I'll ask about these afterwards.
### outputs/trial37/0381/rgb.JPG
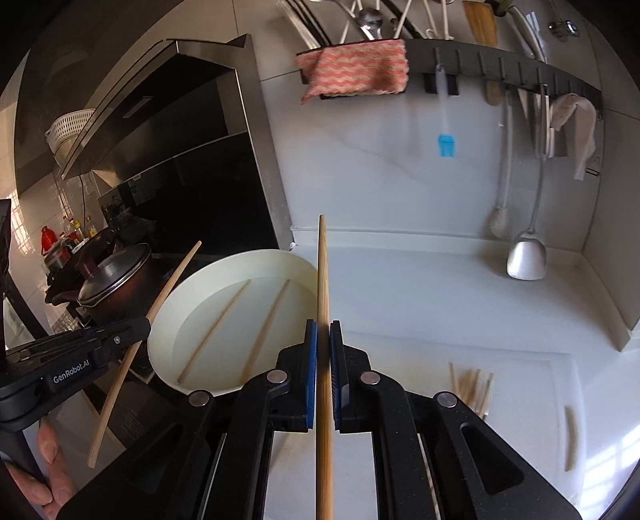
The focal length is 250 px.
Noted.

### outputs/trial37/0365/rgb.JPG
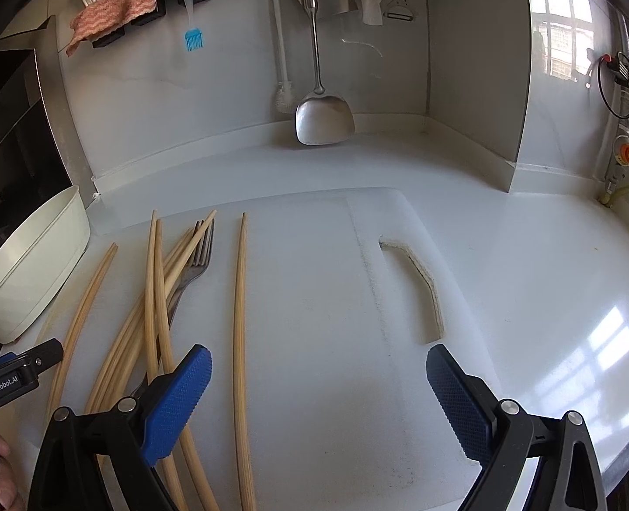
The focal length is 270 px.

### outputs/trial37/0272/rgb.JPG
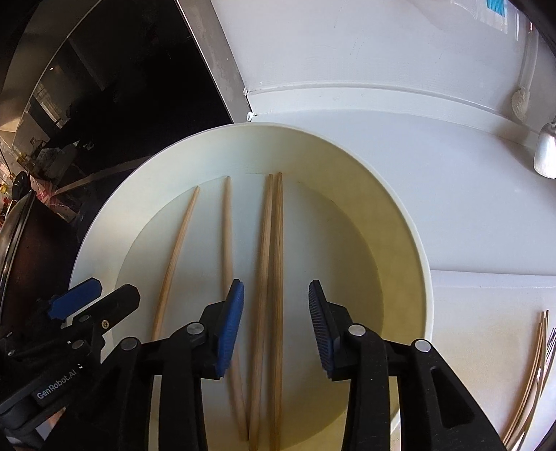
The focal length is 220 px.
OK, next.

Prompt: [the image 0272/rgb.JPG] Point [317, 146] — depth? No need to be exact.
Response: approximately 15 cm

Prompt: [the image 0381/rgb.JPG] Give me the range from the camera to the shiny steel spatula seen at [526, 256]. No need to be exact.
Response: approximately 34 cm

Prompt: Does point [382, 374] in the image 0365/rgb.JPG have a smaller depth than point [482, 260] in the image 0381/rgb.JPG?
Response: yes

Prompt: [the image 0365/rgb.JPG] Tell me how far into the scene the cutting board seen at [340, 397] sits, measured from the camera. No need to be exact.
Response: approximately 12 cm

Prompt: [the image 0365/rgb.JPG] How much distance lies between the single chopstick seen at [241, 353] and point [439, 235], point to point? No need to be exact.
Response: approximately 19 cm

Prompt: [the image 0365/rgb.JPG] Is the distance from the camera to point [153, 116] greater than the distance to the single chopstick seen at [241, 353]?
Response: yes

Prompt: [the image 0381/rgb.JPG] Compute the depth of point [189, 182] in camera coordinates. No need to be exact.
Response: approximately 49 cm

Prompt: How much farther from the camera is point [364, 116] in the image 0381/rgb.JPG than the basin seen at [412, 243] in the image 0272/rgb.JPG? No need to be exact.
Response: 28 cm

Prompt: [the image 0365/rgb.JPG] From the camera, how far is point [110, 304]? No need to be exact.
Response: approximately 18 cm

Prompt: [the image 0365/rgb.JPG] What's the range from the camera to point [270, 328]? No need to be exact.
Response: approximately 15 cm

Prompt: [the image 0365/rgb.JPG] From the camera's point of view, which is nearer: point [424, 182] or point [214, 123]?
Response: point [424, 182]

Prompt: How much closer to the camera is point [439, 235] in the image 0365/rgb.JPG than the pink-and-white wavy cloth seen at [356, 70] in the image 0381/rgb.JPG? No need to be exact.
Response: 4 cm

